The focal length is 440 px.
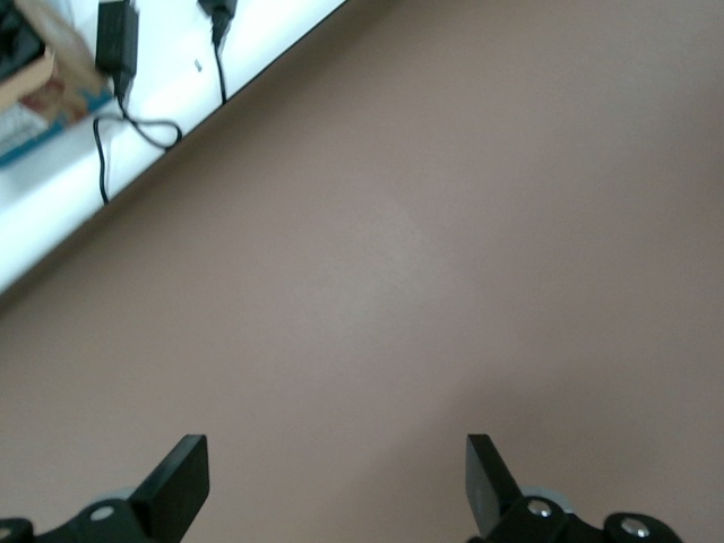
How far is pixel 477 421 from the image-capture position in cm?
42.0

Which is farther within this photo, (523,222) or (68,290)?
(68,290)

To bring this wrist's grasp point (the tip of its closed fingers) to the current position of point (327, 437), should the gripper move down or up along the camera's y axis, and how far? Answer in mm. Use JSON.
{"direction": "down", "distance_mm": 100}

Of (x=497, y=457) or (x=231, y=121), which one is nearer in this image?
(x=497, y=457)

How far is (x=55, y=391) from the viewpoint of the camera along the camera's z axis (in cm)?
48.8

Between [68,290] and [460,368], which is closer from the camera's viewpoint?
[460,368]

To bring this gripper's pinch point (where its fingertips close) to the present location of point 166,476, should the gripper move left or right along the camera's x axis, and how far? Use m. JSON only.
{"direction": "left", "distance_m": 0.045}

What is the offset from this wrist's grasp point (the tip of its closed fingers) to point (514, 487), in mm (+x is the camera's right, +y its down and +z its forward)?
(50, -6, -47)

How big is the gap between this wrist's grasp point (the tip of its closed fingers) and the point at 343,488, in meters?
0.30

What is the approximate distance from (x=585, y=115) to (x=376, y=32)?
0.830 ft

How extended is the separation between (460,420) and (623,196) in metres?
0.28

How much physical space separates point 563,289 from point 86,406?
1.718 feet

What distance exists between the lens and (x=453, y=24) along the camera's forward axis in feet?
1.63

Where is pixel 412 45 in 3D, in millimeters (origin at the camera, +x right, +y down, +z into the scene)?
(54, -265, 500)

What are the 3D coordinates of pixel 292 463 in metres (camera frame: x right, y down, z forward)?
(-0.074, 0.189, 0.441)

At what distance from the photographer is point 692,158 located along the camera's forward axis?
435mm

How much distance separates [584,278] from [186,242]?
0.43 metres

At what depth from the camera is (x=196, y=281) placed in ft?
1.60

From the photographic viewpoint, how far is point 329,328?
18.08 inches

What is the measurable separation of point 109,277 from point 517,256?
456 mm

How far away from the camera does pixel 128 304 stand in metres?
0.49

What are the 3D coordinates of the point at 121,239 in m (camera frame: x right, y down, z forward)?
(-0.286, -0.044, 0.511)

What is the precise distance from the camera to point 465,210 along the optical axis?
0.46 metres

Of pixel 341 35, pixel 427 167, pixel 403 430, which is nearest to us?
pixel 403 430

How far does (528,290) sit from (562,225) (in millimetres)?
75

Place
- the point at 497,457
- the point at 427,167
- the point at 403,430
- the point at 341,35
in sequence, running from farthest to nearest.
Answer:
the point at 341,35 → the point at 427,167 → the point at 403,430 → the point at 497,457

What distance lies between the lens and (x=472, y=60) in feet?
1.59
